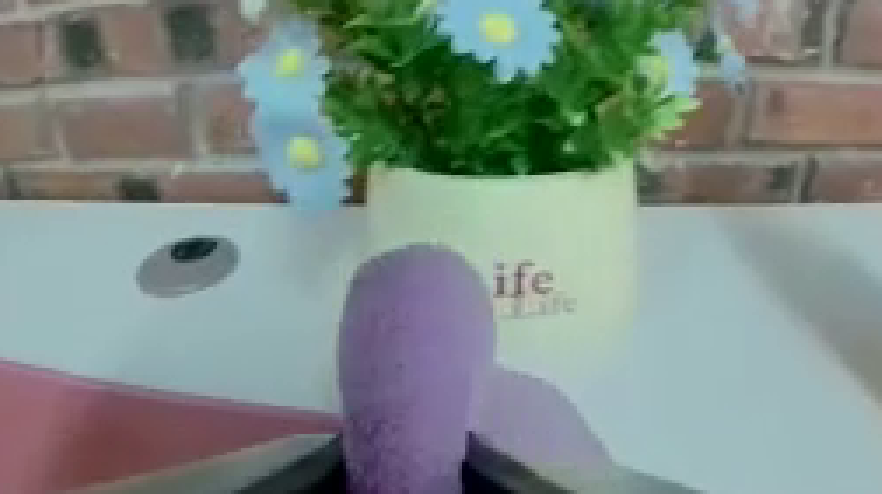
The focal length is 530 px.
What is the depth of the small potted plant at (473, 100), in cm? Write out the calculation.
True size ≈ 15.1 cm
Endpoints: (244, 77), (679, 122)
Size in the image = √((679 − 244)² + (122 − 77)²) = 437 px
Depth = focal length × true size / size in the image = 530 × 15.1 / 437 = 18.3 cm
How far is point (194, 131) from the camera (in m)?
0.34
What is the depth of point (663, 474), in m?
0.15
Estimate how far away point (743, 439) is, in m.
0.16
